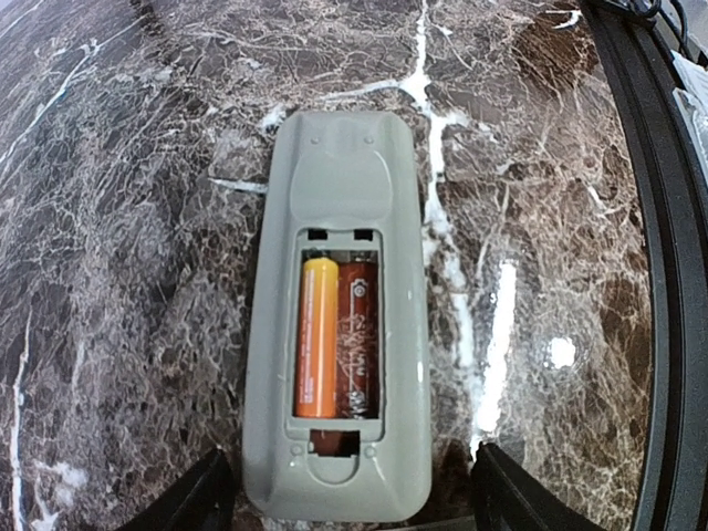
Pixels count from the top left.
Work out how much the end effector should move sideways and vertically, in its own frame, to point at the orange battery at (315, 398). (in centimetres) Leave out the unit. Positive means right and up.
[-1.0, 2.1]
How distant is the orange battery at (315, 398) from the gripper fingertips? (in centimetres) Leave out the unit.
2.4
